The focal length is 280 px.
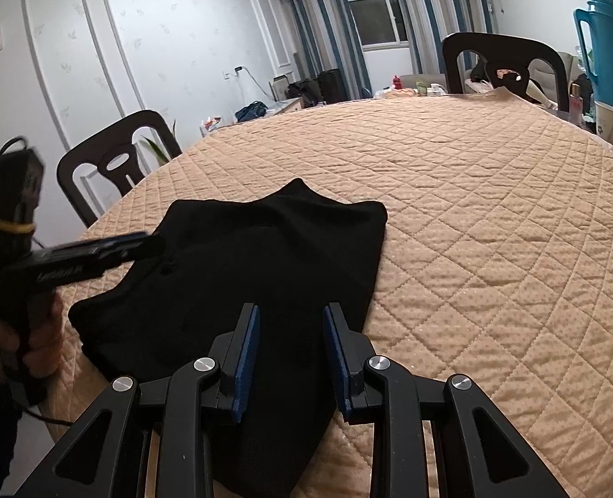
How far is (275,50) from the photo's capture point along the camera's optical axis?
3055 mm

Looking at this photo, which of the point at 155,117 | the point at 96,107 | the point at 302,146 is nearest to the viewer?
the point at 302,146

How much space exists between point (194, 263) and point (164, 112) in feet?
6.426

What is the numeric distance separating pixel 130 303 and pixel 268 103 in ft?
10.650

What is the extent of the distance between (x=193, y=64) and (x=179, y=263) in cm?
238.8

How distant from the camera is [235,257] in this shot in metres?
0.177

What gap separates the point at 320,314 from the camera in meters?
0.137

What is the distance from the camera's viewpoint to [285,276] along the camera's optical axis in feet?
0.519

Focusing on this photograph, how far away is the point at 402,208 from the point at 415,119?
0.965 ft

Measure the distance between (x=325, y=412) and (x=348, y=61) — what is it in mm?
4461

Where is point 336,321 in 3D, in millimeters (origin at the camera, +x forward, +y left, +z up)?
(105, -12, -28)

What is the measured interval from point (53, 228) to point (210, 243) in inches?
55.98

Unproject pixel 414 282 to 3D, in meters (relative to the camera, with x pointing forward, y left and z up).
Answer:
(0.164, -0.069, -0.021)

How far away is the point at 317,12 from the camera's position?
2.991m

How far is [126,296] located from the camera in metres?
0.172

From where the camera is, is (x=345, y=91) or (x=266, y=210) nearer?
(x=266, y=210)

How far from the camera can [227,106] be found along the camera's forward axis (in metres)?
2.246

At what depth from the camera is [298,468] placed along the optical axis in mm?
87

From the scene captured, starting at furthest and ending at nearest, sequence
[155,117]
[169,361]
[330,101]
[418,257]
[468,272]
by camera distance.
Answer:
1. [330,101]
2. [155,117]
3. [418,257]
4. [468,272]
5. [169,361]

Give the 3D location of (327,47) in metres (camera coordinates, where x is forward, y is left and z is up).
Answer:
(3.367, -0.374, 3.056)

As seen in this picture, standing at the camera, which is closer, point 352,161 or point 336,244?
point 336,244

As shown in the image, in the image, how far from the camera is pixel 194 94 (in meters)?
1.854
